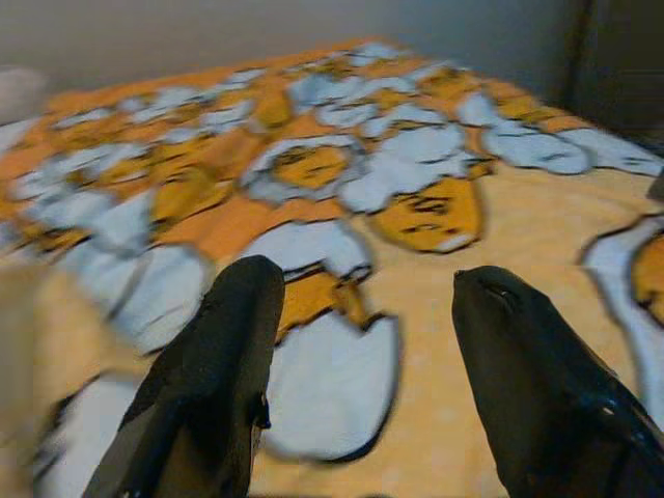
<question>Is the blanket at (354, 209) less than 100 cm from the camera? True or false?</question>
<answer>True.</answer>
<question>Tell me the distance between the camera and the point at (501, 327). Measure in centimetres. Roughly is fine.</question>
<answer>8 cm.</answer>
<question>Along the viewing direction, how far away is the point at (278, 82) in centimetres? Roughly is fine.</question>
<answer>91 cm.</answer>
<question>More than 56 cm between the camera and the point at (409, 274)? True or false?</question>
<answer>False.</answer>
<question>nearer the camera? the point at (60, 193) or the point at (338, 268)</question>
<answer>The point at (338, 268).</answer>
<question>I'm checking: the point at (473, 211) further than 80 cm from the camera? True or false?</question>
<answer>False.</answer>
